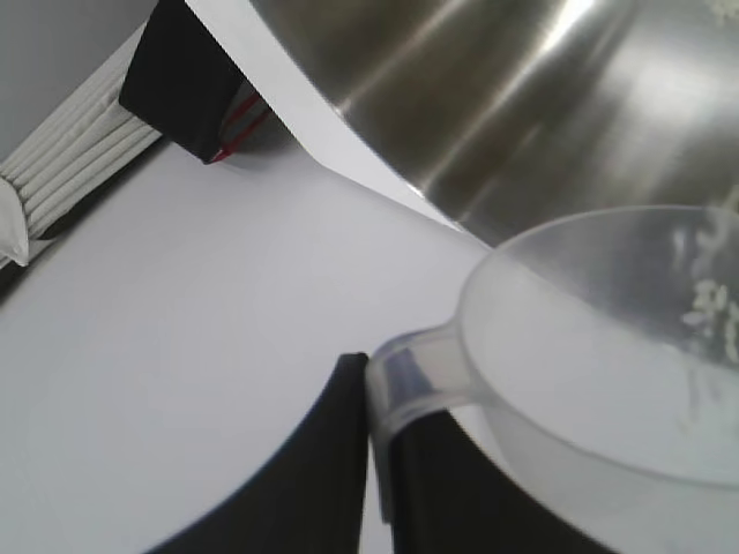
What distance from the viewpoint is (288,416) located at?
0.523 meters

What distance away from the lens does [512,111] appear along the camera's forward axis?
21.5cm

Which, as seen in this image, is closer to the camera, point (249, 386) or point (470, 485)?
point (470, 485)

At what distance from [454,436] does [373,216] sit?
22.20 inches

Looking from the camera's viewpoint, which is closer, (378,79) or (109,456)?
(378,79)

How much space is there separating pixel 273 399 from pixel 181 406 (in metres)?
0.112

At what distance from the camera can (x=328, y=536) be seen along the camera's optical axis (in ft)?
0.203

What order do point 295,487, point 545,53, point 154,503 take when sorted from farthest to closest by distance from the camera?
point 154,503 → point 545,53 → point 295,487

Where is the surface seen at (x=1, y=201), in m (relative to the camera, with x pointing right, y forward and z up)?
(-0.838, 1.344, 0.134)

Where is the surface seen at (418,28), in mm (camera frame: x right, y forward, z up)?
(15, 219, 85)

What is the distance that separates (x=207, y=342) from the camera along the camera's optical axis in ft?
2.098

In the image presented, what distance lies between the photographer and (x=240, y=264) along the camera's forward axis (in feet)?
2.323

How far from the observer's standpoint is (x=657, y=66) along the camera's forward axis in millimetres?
192

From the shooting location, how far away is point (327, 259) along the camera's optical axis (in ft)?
2.090

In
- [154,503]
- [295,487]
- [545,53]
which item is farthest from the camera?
[154,503]

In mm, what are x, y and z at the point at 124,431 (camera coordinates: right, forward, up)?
(-257, 610, -173)

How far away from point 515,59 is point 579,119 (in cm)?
3.4

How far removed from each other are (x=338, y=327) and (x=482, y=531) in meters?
0.507

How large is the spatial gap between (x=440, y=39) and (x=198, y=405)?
0.463 metres

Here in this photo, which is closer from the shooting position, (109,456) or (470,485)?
(470,485)

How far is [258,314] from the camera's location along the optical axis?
629 mm

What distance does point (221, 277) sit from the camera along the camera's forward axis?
2.325ft
